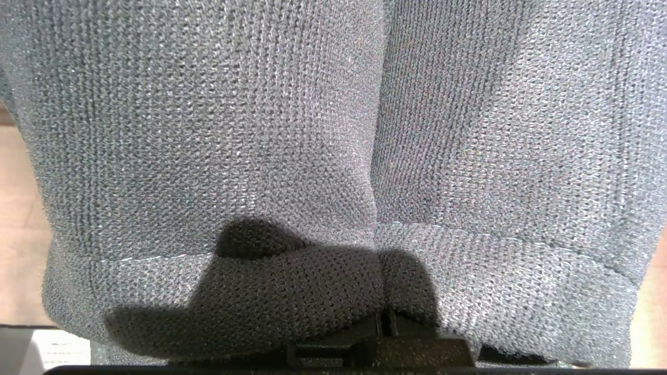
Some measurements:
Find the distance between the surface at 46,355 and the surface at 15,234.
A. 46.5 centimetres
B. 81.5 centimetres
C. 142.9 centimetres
A
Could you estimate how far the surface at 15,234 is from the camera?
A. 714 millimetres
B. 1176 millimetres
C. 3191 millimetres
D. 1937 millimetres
A
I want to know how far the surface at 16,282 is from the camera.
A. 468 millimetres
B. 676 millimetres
B
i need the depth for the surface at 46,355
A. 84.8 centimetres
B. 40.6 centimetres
B
